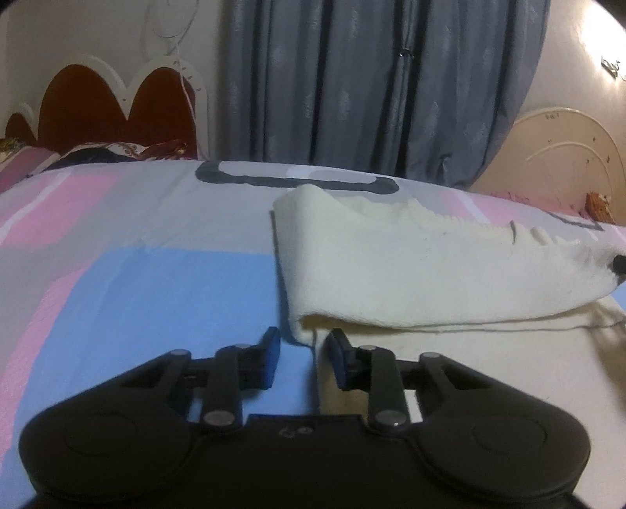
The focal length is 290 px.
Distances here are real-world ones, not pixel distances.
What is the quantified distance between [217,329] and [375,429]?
11.8cm

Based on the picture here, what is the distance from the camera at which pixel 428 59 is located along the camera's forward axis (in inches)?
32.87

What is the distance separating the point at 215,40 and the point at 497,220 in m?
1.170

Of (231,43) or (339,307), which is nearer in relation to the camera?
(339,307)

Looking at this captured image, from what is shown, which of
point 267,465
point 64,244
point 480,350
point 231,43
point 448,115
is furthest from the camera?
point 448,115

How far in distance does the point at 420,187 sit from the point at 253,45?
91.5 cm

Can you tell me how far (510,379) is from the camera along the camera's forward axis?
0.458 ft

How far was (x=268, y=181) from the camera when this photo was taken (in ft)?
0.991

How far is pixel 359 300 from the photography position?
0.544ft

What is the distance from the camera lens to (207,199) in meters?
0.263

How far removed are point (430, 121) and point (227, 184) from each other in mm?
1026

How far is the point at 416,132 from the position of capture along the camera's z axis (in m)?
1.016

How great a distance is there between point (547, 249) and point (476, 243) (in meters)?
0.134

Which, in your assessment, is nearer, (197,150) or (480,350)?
(480,350)

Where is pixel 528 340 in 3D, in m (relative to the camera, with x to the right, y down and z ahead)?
(0.162, 0.053, 0.163)

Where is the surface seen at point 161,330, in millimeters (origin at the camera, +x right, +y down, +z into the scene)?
(-82, 35, 149)

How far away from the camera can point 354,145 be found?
109.8cm

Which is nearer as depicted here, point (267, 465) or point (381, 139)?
point (267, 465)

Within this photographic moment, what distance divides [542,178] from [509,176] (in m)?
0.260

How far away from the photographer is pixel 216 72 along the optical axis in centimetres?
92.2

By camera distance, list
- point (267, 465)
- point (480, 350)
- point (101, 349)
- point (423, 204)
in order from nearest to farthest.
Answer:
point (267, 465)
point (101, 349)
point (480, 350)
point (423, 204)

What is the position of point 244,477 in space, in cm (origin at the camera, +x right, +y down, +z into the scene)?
(-1.2, 3.9, 4.4)

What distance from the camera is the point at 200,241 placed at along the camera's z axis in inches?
8.40
